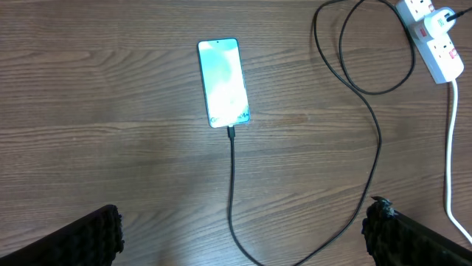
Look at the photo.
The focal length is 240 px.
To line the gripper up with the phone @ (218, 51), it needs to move 3.3 centimetres to the left.
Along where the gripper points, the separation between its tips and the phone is 38.7 centimetres.
